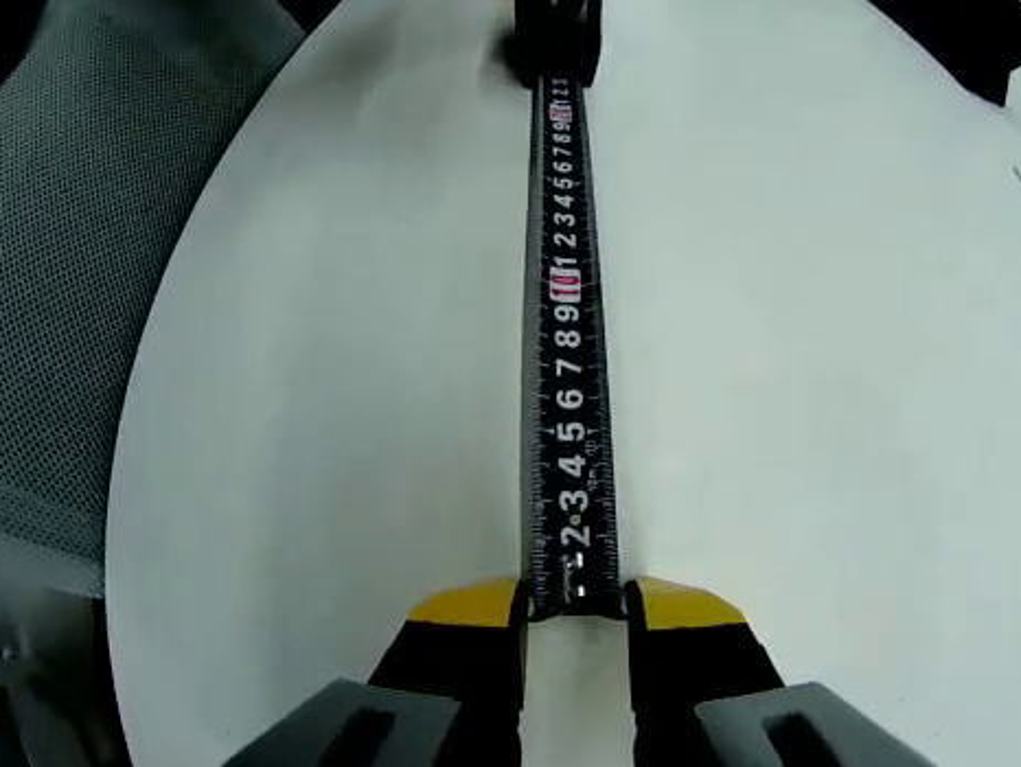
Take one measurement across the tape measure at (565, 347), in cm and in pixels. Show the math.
True size ≈ 2.4 cm
Opposite edges: (526, 350), (603, 345)
Apparent size = √((603 − 526)² + (350 − 345)²) = 77 px
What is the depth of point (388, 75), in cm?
23.4
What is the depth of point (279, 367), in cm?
15.6
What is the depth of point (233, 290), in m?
0.172
